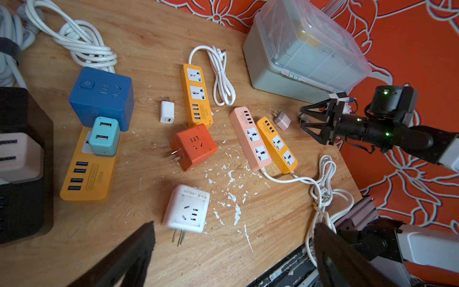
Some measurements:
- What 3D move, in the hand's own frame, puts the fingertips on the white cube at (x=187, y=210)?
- left by 6.7 cm, then down by 11.1 cm, then forward by 10.9 cm
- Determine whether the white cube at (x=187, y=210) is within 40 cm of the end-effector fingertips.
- yes
